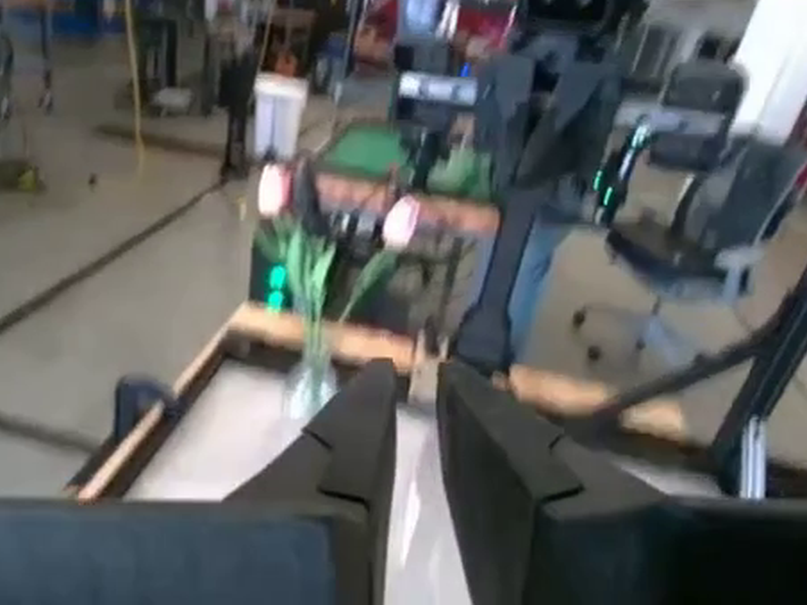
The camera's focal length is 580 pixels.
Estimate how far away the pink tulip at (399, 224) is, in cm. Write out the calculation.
True size ~ 6.0 cm
Opposite edges: (392, 249), (409, 196)
Size in pixels = sqrt((409 - 392)**2 + (249 - 196)**2) = 56 px
Depth = focal length * true size / size in pixels = 580 * 6.0 / 56 = 62.1 cm
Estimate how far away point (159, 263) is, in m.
3.016
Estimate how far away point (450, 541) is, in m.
0.636
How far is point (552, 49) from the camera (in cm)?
29.7
